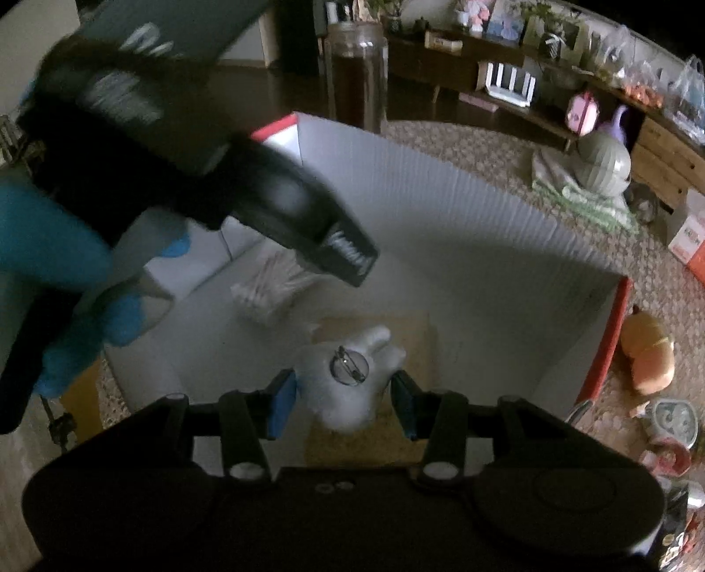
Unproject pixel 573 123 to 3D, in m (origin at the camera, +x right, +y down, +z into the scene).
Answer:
(1.062, -0.828, 1.090)

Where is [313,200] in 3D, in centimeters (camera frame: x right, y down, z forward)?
(-0.9, -2.7, 8.7)

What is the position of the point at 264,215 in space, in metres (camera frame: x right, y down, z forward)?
(-0.021, -0.022, 0.082)

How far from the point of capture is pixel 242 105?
1810 millimetres

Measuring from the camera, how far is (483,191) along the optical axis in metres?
0.181

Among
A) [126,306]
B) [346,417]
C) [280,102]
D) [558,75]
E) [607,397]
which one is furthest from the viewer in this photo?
[280,102]

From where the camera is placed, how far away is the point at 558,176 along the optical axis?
13.62 inches

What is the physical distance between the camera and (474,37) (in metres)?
1.195

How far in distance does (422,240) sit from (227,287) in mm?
170

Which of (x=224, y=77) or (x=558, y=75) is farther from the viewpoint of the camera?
(x=224, y=77)

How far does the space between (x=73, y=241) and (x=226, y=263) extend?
23.2 cm

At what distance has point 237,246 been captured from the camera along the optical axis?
29.0 centimetres

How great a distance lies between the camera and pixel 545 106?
129.9 cm

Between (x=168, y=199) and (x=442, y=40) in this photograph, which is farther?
(x=442, y=40)

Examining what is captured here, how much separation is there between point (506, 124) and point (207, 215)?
6.202 feet

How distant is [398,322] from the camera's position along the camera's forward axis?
0.223 metres

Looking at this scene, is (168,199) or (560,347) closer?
(168,199)

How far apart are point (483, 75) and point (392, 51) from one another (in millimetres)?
570

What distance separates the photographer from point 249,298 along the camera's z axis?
24.2 cm

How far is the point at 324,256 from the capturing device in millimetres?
103

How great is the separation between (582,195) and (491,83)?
4.990ft

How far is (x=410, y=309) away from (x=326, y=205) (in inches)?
6.94

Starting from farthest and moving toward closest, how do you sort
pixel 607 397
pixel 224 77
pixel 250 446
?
1. pixel 224 77
2. pixel 607 397
3. pixel 250 446
